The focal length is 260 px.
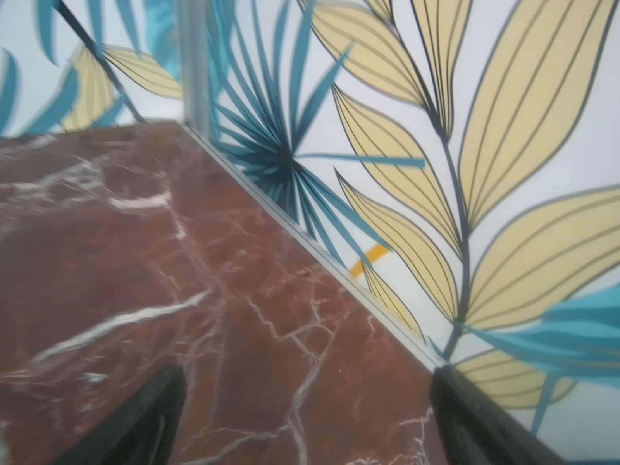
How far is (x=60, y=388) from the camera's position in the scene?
0.184m

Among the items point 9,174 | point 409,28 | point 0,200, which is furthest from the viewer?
point 9,174

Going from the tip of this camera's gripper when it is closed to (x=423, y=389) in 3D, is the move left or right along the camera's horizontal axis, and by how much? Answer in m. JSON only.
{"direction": "right", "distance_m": 0.108}

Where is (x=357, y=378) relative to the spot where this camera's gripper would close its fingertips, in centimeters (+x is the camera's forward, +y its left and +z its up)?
(14.5, -4.4, -7.5)

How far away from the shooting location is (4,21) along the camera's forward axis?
313 mm

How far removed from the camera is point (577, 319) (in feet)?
0.732

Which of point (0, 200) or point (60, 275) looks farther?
point (0, 200)

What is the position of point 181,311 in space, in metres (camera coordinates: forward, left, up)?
(0.243, 0.121, -0.069)

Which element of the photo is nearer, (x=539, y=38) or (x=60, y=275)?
(x=539, y=38)

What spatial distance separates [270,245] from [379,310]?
14.9 centimetres

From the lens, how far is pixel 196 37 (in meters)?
0.444

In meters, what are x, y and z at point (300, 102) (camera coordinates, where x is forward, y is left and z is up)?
(0.345, 0.014, 0.161)

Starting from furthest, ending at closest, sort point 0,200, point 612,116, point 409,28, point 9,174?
point 9,174 > point 0,200 > point 409,28 > point 612,116

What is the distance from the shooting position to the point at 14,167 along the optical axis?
310mm

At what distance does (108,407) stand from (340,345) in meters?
0.188

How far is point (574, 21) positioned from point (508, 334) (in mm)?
244

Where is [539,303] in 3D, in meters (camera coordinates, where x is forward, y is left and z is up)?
(0.238, -0.205, -0.059)

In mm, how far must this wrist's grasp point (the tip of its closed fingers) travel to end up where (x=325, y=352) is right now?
165

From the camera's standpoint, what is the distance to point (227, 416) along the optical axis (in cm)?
19.8

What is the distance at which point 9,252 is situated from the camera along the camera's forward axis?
0.240 meters

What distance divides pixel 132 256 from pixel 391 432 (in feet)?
0.944

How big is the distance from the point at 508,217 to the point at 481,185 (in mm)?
33

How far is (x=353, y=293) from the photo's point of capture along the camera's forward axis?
307 millimetres

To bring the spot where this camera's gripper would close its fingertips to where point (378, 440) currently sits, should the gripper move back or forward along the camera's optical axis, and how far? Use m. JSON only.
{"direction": "forward", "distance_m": 0.116}

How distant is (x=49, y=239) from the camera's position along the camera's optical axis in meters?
0.259

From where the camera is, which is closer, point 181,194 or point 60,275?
point 60,275

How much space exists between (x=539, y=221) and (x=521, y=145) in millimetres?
60
